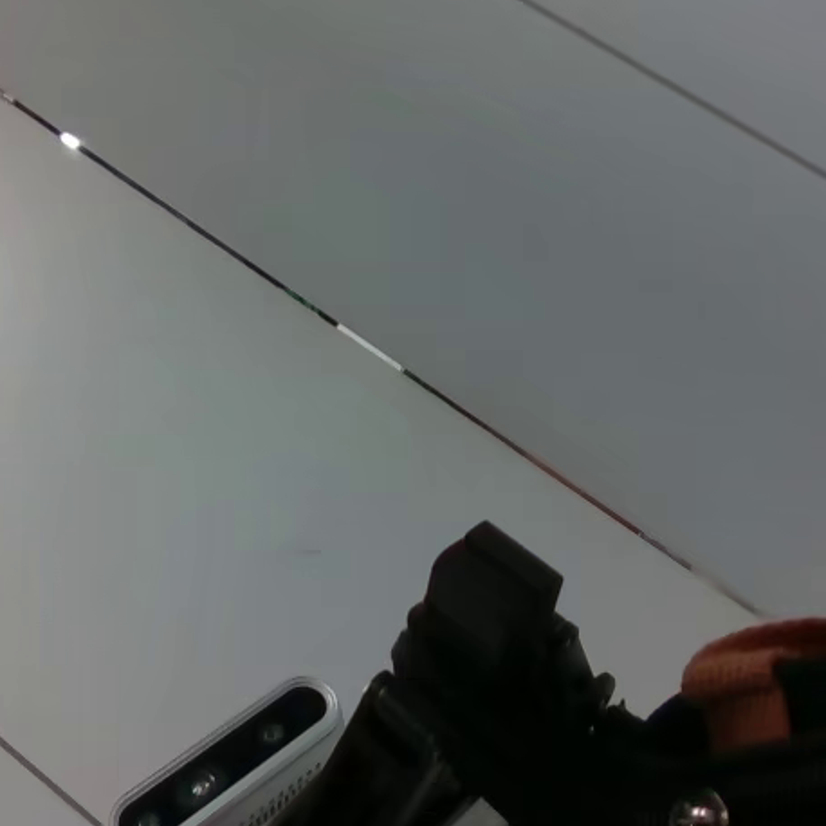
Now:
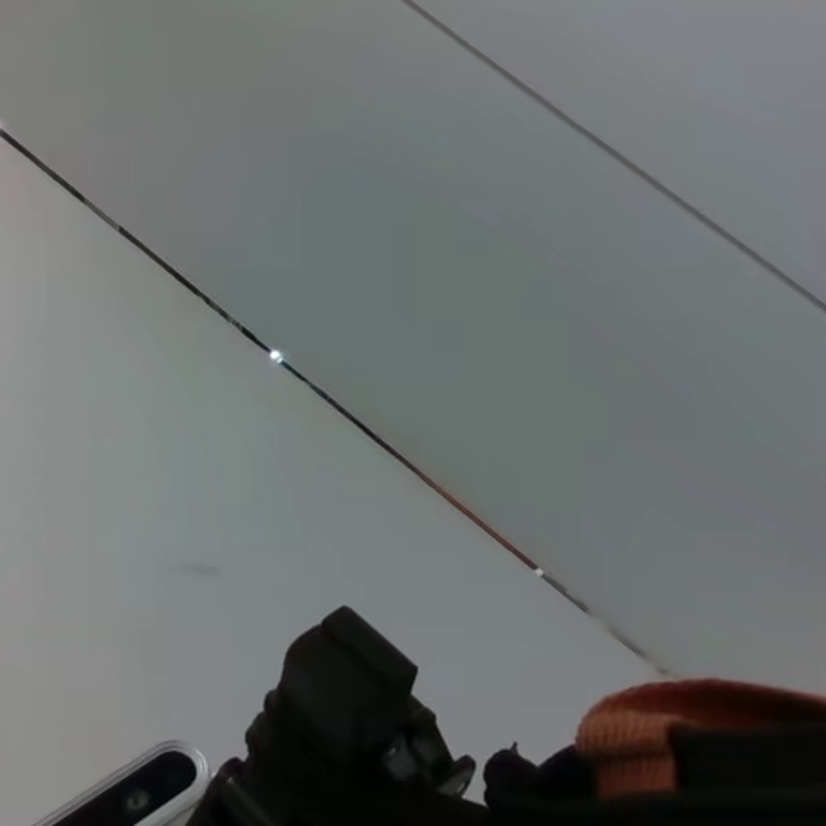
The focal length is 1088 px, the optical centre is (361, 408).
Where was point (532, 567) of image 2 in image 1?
[635, 531]
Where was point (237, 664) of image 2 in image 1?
[345, 642]
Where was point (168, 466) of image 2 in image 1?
[264, 455]
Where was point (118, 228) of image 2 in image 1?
[197, 229]
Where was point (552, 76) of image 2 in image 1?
[617, 29]
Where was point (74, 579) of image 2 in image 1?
[183, 570]
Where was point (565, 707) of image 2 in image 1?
[676, 667]
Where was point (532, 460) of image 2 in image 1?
[624, 421]
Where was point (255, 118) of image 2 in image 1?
[323, 105]
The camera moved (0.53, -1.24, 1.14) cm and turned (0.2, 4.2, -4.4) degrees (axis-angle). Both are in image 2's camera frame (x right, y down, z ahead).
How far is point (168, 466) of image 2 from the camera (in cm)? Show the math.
Match in image 1: (264, 455)
Lens distortion: small
Without the rotation = (264, 455) rotated by (-0.2, -4.2, 4.4) degrees = (179, 449)
Parallax in y = 449 − 466 = -17 px
Pixels from centre = 449 − 408 = 41 px
Depth = (focal length × move down − pixels from centre × move ahead) ÷ parallax = (1088 × (-1.24) − 41 × 1.14) ÷ (-17) = (-1349.12 − 46.74) ÷ (-17) = -1395.86 ÷ (-17) = 82.1 cm
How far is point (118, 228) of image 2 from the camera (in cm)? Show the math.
Match in image 1: (197, 229)
Lens distortion: small
Without the rotation = (197, 229) rotated by (-0.2, -4.2, 4.4) degrees = (129, 215)
Parallax in y = 215 − 228 = -13 px
Pixels from centre = 215 − 408 = -193 px
Depth = (focal length × move down − pixels from centre × move ahead) ÷ parallax = (1088 × (-1.24) − (-193) × 1.14) ÷ (-13) = (-1349.12 − (-220.02)) ÷ (-13) = -1129.1 ÷ (-13) = 86.9 cm
